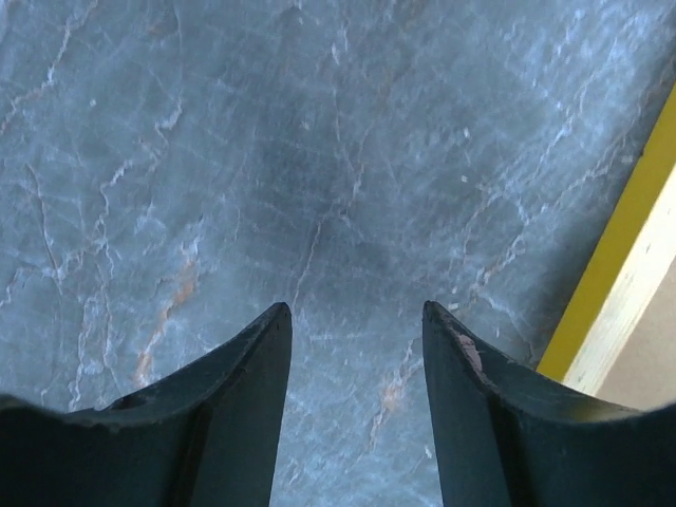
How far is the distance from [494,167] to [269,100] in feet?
0.26

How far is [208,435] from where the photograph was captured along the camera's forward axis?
66mm

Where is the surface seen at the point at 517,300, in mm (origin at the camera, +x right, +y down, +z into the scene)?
(70, 18, 174)

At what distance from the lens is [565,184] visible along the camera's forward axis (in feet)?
0.51

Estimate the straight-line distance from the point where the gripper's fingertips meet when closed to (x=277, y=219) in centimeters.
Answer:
4.9

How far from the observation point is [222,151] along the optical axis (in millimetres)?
164

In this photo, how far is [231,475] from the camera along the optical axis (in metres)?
0.08

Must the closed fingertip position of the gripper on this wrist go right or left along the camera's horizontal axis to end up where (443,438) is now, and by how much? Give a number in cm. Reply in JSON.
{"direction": "right", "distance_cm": 1.9}

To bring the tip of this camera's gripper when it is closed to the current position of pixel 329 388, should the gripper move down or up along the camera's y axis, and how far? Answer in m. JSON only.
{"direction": "down", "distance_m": 0.040}

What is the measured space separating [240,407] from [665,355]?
0.18 meters

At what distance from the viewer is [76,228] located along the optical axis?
18.4 centimetres

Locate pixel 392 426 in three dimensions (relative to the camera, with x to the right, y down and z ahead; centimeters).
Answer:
(2.5, 7.9, 20.6)

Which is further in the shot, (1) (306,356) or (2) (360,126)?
(1) (306,356)

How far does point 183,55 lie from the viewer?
0.15 meters

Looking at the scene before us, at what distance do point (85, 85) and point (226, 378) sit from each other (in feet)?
0.42

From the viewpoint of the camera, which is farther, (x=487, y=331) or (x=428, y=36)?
(x=487, y=331)

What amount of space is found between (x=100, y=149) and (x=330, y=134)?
0.08 metres

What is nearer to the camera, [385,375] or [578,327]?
[578,327]

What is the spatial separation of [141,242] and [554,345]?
0.17 meters

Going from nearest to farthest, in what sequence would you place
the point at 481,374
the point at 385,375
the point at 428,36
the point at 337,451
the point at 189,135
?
the point at 481,374 → the point at 428,36 → the point at 189,135 → the point at 385,375 → the point at 337,451

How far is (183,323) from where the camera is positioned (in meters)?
0.20

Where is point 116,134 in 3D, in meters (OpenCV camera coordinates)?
(-0.079, -0.043, 0.167)

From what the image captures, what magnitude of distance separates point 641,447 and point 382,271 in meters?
0.14

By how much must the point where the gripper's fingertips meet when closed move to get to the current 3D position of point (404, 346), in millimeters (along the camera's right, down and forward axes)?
(22, 20, 39)

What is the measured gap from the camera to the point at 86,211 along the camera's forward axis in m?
0.18

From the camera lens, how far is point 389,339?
0.616 feet

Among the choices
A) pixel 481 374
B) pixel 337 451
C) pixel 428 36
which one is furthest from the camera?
pixel 337 451
